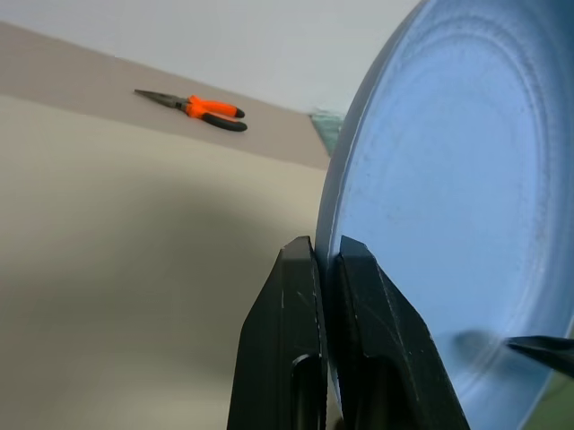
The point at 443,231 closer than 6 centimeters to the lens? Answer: No
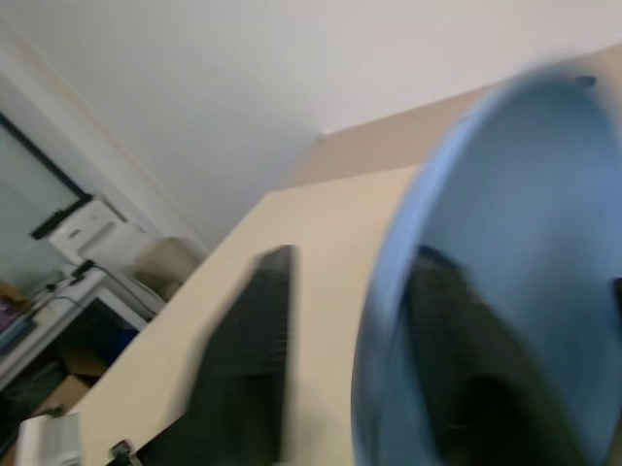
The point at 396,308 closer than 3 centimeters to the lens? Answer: No
